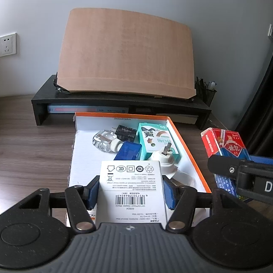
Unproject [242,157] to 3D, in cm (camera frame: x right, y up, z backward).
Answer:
(12.1, -2.3, -14.7)

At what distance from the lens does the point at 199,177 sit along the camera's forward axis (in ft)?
0.838

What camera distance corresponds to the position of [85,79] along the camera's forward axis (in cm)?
34.6

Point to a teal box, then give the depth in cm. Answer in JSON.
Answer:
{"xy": [156, 140], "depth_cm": 32.7}

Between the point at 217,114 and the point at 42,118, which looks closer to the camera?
the point at 42,118

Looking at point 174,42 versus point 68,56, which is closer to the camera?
point 68,56

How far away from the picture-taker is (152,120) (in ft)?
1.251

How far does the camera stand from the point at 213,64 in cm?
55.3

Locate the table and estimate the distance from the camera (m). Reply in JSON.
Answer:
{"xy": [16, 147], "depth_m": 0.279}

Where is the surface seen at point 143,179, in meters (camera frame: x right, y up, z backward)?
(0.006, -0.038, -0.134)

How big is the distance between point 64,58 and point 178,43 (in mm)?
332

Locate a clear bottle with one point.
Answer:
(105,139)

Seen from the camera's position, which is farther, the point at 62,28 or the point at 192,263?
the point at 62,28

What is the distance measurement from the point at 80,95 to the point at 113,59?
129 mm

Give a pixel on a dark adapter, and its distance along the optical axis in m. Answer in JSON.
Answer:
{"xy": [126, 132], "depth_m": 0.349}

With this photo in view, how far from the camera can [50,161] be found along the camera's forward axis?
27.5 cm

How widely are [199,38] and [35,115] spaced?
23.73 inches

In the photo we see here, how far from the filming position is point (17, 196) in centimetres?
19.8

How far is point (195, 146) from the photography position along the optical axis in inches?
15.59

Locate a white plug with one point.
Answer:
(163,160)

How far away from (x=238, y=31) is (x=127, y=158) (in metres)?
0.713

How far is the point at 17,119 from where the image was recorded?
0.355 m

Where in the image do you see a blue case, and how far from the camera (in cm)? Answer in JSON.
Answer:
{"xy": [129, 152], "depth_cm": 24.9}
